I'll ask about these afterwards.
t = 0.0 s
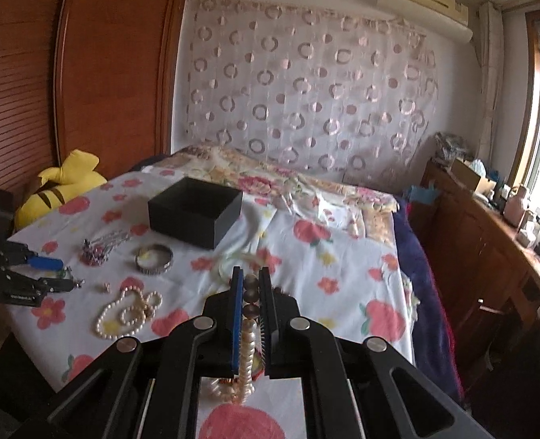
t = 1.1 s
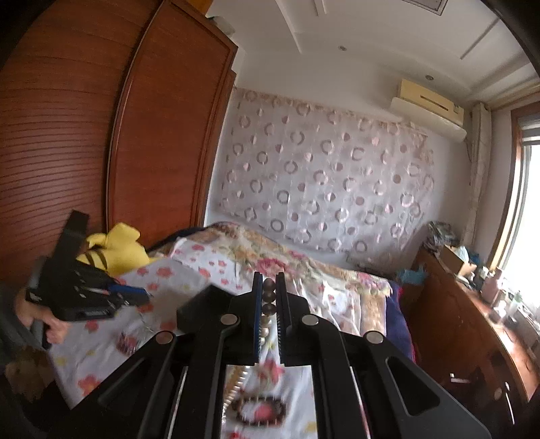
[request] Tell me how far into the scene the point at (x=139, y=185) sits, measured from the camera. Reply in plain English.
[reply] Looks like 0.91 meters.
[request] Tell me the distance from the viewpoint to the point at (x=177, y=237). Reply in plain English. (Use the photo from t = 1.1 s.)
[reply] About 1.22 meters from the camera.
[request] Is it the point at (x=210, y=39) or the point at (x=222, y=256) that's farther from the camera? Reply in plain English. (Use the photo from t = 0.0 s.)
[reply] That's the point at (x=210, y=39).
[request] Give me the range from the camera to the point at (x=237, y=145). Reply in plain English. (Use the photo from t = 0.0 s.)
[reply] About 2.26 meters.
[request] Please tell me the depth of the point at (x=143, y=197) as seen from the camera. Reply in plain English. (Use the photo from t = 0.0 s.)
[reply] Roughly 0.49 meters.
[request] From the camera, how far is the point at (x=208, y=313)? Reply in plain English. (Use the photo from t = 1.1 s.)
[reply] Depth: 0.42 meters.
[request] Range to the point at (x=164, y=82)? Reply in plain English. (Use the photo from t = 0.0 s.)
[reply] I'd say 1.20 meters.
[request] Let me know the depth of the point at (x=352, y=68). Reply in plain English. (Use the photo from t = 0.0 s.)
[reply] About 1.70 meters from the camera.
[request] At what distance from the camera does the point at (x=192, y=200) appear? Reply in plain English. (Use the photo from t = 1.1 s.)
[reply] I'd estimate 1.40 meters.
